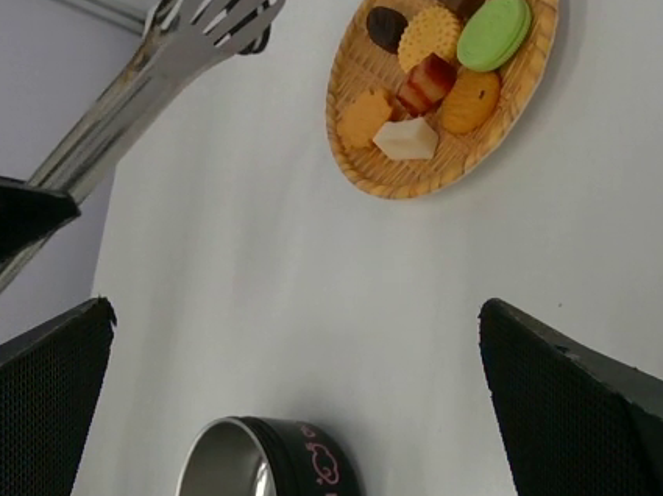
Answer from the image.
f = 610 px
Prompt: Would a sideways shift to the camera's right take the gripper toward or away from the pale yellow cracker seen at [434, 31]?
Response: toward

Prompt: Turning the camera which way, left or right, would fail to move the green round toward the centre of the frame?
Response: left

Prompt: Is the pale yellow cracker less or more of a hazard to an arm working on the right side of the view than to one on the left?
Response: more

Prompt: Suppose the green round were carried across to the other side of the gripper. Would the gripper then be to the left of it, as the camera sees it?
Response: no

